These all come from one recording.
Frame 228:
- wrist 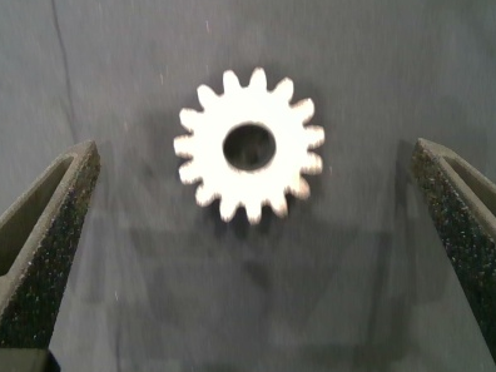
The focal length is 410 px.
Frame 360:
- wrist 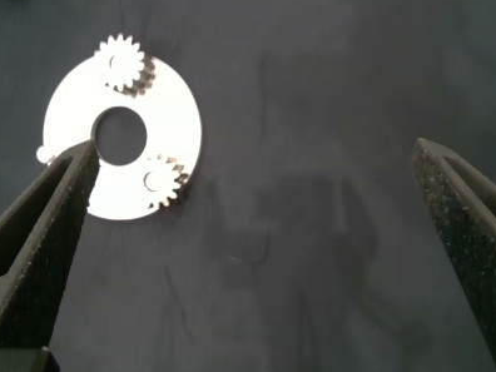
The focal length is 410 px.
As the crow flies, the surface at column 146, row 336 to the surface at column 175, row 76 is 8 inches.
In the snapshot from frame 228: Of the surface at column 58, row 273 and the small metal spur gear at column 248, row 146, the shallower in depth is the surface at column 58, row 273.
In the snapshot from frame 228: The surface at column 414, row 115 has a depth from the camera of 5 inches.
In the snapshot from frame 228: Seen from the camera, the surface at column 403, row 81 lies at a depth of 5 inches.
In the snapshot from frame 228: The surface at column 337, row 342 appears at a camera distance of 6 inches.
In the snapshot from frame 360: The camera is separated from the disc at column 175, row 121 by 13 inches.
